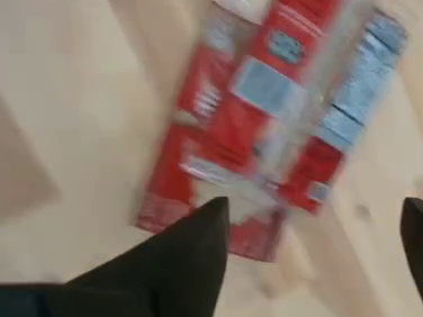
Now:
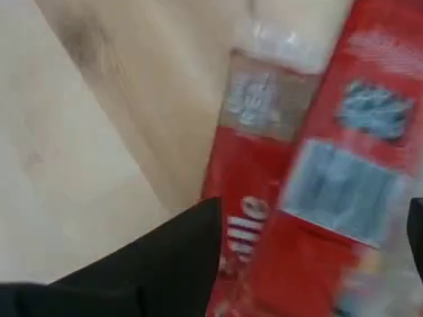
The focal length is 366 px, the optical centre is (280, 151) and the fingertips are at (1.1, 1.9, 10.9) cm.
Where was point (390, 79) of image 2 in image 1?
[297, 32]
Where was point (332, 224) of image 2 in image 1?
[256, 103]
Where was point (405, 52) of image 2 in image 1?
[306, 19]
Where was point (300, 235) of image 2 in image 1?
[238, 107]
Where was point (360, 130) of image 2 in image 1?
[278, 56]
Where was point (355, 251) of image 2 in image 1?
[266, 119]
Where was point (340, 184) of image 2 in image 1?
[263, 83]
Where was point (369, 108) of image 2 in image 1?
[284, 46]
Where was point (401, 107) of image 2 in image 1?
[301, 48]
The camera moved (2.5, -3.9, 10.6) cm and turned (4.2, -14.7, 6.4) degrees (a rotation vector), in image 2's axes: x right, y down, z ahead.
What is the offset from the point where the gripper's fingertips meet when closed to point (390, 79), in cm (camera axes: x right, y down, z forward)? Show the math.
Same point in image 1: (297, 32)
Lens distortion: small
Corrected for the turn = (297, 32) rotated by (-4.2, 14.7, -6.4) degrees = (380, 50)
Disparity in y = 50 − 79 = -29 px
Pixels from centre = 50 − 151 = -101 px
Depth = (focal length × move down − pixels from centre × move ahead) / disparity = (366 × (-3.9) − (-101) × 10.6) / (-29) = (-1427.4 − (-1070.6)) / (-29) = -356.8 / (-29) = 12.3 cm
Right of the camera = (x − centre x) × depth / focal length = (390 − 280) × 12.3 / 366 = 3.7 cm
Down from the camera = (y − centre y) × depth / focal length = (79 − 151) × 12.3 / 366 = -2.4 cm
Offset = (right, down, depth) − fingertips = (3.7, -2.4, 12.3) − (1.1, 1.9, 10.9) = (2.6, -4.3, 1.4) cm
Would closing now pinch that exact spot? no
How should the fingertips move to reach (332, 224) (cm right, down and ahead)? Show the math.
Same point in image 1: (256, 103)
Lens distortion: small
Corrected for the turn = (256, 103) rotated by (-4.2, 14.7, -6.4) degrees = (347, 127)
Disparity in y = 127 − 224 = -97 px
Pixels from centre = 127 − 151 = -24 px
Depth = (focal length × move down − pixels from centre × move ahead) / disparity = (366 × (-3.9) − (-24) × 10.6) / (-97) = (-1427.4 − (-254.4)) / (-97) = -1173 / (-97) = 12.1 cm
Right of the camera = (x − centre x) × depth / focal length = (332 − 280) × 12.1 / 366 = 1.7 cm
Down from the camera = (y − centre y) × depth / focal length = (224 − 151) × 12.1 / 366 = 2.4 cm
Offset = (right, down, depth) − fingertips = (1.7, 2.4, 12.1) − (1.1, 1.9, 10.9) = (0.6, 0.5, 1.2) cm
Would closing now pinch that exact spot? maybe
